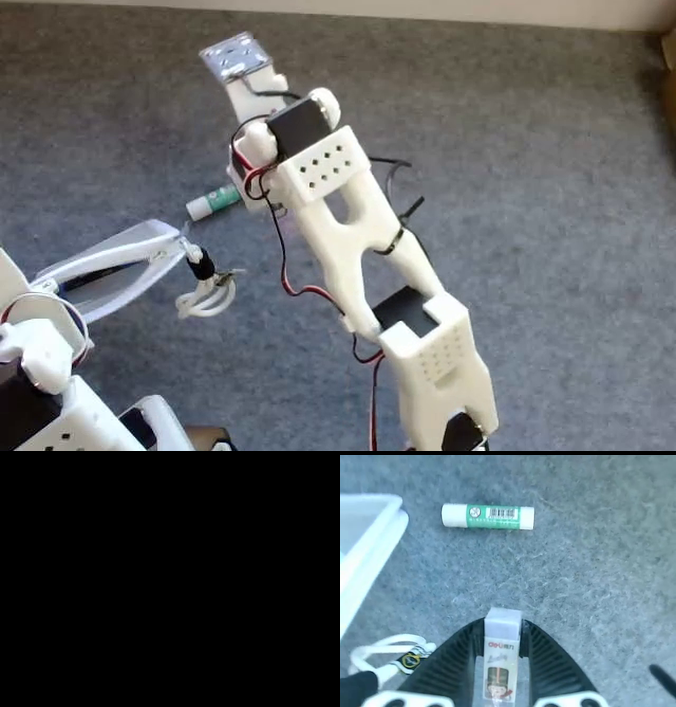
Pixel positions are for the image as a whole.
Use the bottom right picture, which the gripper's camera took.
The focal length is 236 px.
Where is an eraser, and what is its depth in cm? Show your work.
Pixel: (502, 656)
Opposite edges: (484, 657), (518, 657)
Apparent size = 518 − 484 = 34 px
Actual size ≈ 1.7 cm
Depth = focal length × actual size / apparent size = 236 × 1.7 / 34 = 11.8 cm
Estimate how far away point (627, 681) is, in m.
0.239
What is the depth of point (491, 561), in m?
0.231
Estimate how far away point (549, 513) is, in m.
0.225
